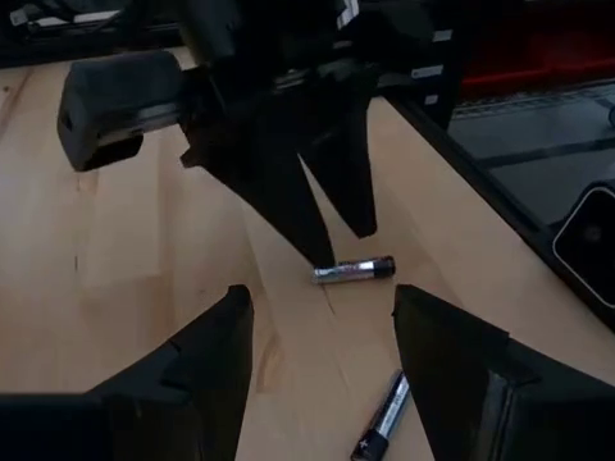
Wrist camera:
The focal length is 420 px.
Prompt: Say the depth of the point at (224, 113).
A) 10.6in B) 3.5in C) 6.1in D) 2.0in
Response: C) 6.1in

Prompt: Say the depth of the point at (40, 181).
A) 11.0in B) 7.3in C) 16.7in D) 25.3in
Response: A) 11.0in

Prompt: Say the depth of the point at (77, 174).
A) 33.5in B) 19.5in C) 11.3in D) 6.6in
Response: C) 11.3in

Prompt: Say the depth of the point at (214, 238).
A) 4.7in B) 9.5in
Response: B) 9.5in

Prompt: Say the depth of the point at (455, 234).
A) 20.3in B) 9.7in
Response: B) 9.7in

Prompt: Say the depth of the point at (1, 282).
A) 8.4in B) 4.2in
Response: A) 8.4in

